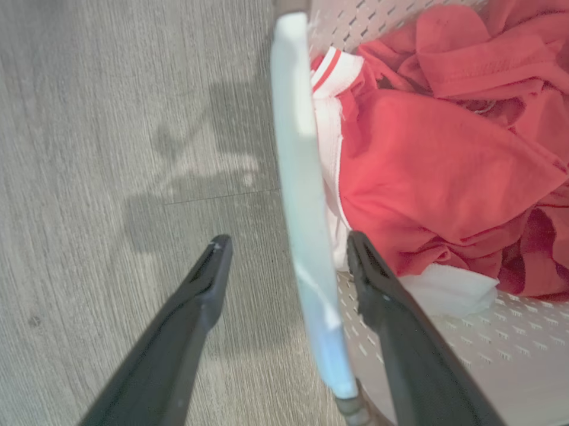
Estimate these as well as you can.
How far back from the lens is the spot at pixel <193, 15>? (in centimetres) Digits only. 21.8
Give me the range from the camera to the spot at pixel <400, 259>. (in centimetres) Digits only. 20.0
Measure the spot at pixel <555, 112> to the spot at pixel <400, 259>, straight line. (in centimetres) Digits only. 13.7
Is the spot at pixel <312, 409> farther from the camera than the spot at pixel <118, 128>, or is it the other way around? spot at pixel <312, 409>
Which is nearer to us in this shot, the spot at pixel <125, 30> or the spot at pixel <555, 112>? spot at pixel <555, 112>
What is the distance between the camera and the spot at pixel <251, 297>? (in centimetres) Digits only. 26.0
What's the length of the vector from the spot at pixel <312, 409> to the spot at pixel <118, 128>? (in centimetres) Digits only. 30.8
